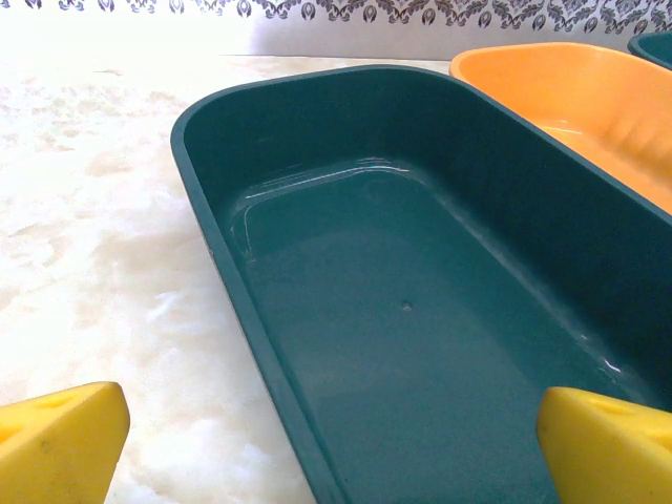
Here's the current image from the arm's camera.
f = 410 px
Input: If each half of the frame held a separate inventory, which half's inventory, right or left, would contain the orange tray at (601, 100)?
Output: right
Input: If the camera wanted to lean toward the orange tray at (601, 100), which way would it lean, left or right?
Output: right
